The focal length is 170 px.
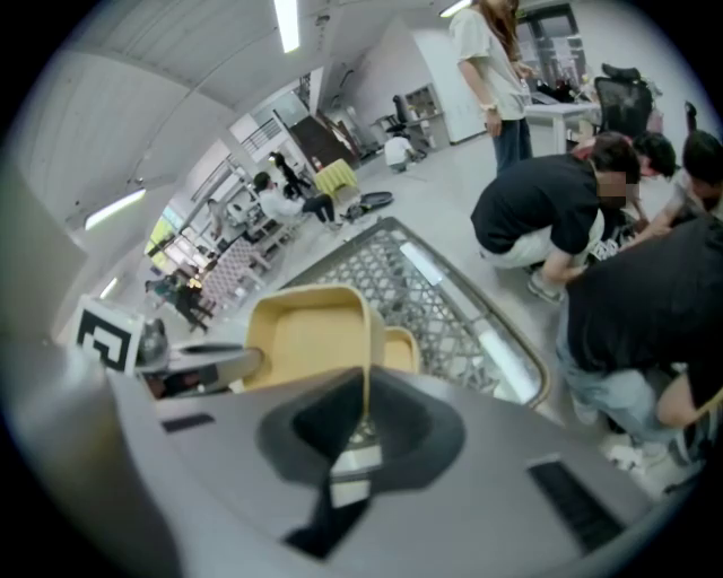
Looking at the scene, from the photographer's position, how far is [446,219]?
1411 millimetres

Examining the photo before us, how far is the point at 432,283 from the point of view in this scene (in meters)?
0.34

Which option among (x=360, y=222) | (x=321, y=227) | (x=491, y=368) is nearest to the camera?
(x=491, y=368)

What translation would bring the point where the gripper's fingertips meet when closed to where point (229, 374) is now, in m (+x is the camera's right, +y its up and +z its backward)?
(-0.128, -0.037, -0.020)

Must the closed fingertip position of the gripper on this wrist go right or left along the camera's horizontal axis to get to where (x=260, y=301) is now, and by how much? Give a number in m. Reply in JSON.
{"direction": "left", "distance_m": 0.107}

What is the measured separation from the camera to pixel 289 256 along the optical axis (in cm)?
257.2

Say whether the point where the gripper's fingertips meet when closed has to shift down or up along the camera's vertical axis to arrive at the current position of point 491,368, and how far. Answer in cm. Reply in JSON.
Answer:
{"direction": "down", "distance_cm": 7.2}

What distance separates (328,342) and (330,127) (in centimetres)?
715.1

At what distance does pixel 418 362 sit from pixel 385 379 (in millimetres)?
145

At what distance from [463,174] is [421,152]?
1.60 m

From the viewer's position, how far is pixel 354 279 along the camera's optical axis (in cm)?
47.4

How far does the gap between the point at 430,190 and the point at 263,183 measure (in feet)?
6.33

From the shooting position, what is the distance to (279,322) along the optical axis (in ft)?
0.59

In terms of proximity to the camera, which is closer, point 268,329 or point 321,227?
point 268,329

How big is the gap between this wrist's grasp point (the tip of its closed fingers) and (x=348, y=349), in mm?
41

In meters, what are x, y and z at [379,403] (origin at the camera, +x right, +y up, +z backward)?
(0.007, -0.075, -0.091)

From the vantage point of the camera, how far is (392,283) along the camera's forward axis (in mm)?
393

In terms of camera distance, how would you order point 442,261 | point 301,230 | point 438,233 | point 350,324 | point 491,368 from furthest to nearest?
point 301,230
point 438,233
point 442,261
point 491,368
point 350,324

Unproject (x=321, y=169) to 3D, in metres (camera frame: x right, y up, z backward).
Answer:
(-0.803, 1.958, -2.572)

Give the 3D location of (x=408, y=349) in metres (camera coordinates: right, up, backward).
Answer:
(0.063, -0.104, -0.249)

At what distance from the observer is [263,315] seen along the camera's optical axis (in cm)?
16.9

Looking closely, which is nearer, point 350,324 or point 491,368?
point 350,324

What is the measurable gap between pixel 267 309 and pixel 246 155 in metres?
4.04

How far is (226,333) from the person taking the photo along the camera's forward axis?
86.69 inches

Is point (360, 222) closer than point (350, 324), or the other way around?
point (350, 324)

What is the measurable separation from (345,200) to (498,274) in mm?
2738

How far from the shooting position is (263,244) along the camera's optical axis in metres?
3.12
